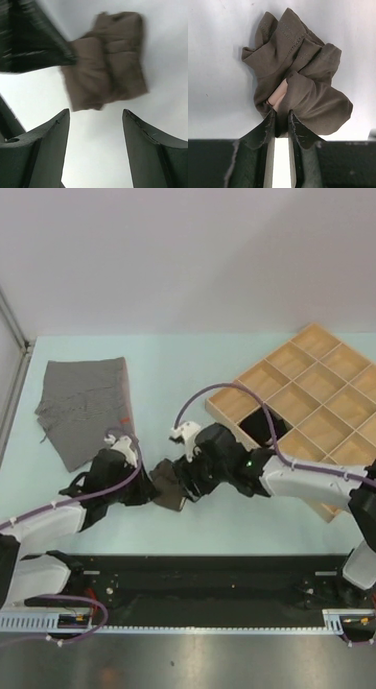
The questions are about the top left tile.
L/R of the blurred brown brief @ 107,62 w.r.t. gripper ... Right
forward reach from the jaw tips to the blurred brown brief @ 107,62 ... 0.073 metres
